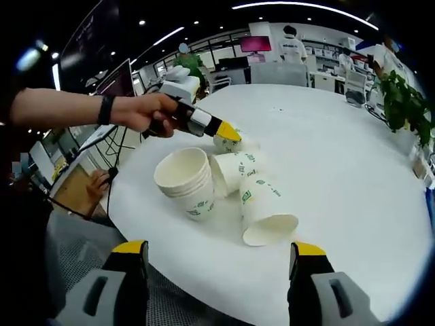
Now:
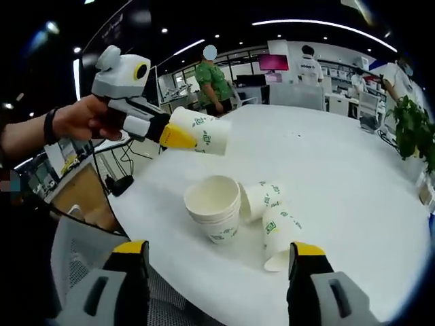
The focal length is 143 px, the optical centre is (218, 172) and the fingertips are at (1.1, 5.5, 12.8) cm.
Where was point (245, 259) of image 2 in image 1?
[223, 234]
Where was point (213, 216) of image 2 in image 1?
[181, 187]
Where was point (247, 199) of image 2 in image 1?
[219, 168]
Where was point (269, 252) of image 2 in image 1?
[246, 223]
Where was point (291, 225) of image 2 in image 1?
[268, 193]
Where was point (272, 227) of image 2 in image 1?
[247, 196]
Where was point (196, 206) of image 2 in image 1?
[165, 179]
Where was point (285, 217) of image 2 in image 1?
[261, 185]
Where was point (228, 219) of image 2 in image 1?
[198, 190]
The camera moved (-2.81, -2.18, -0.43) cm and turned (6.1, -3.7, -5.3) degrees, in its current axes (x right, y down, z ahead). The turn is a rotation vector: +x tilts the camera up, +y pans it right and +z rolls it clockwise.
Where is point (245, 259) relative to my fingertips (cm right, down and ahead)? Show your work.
Same point in image 1: (223, 234)
Lens distortion: too large to triangulate
Depth ≈ 19.2 cm
Right of the camera ≈ 4.2 cm
Down from the camera ≈ 13.8 cm
From the fingertips = (right, down, depth) − fingertips = (4.2, 13.8, 19.2) − (1.1, 5.5, 12.8) = (3.1, 8.3, 6.4) cm
If I closed now, would that point be between the fingertips? no
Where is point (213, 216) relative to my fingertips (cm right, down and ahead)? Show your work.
Same point in image 1: (181, 187)
Lens distortion: small
With the camera's turn undone = (181, 187) rotated by (-6.1, 3.7, 5.3) degrees = (188, 199)
Parallax in x = 188 − 213 = -25 px
Pixels from centre = 188 − 218 = -30 px
Depth = (focal length × move right − pixels from centre × move ahead) / parallax = (143 × (-2.81) − (-30) × (-0.43)) / (-25) = (-401.83 − 12.9) / (-25) = -414.73 / (-25) = 16.6 cm
Right of the camera ≈ -0.6 cm
Down from the camera ≈ 5.4 cm
From the fingertips = (right, down, depth) − fingertips = (-0.6, 5.4, 16.6) − (1.1, 5.5, 12.8) = (-1.7, -0.1, 3.8) cm
If I closed now, would that point be between the fingertips? no
